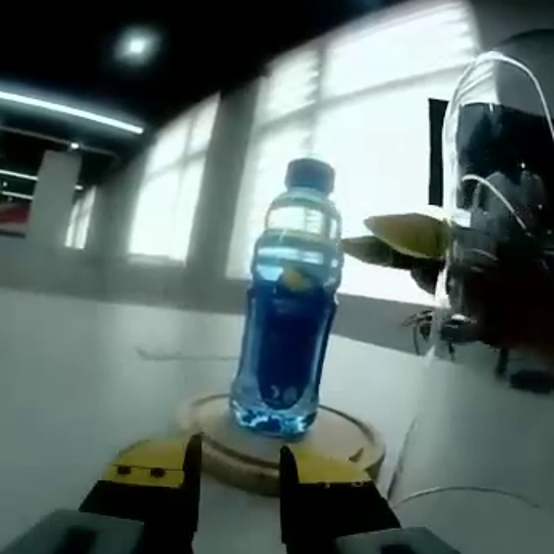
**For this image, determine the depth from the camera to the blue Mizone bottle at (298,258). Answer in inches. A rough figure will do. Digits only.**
9

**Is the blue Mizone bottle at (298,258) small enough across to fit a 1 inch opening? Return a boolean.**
false

